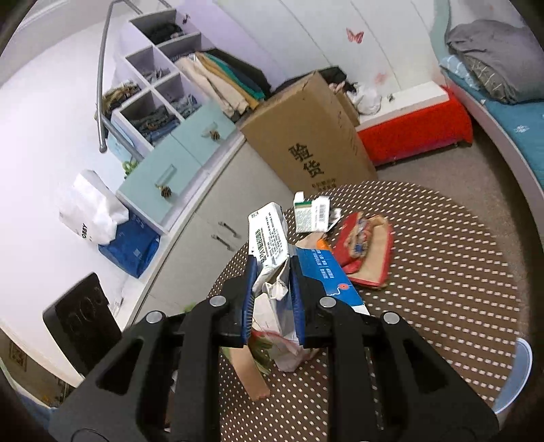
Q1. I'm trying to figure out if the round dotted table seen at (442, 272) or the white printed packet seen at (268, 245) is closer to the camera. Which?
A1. That's the white printed packet.

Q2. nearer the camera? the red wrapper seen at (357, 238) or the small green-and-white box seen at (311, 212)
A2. The red wrapper is the nearer one.

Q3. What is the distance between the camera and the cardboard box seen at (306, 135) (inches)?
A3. 37.8 in or so.

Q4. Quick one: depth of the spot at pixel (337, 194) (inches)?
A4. It's 16.0 in away.

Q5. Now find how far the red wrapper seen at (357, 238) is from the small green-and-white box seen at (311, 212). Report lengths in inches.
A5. About 4.9 in apart.

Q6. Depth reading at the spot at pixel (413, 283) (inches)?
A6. Depth: 7.9 in.

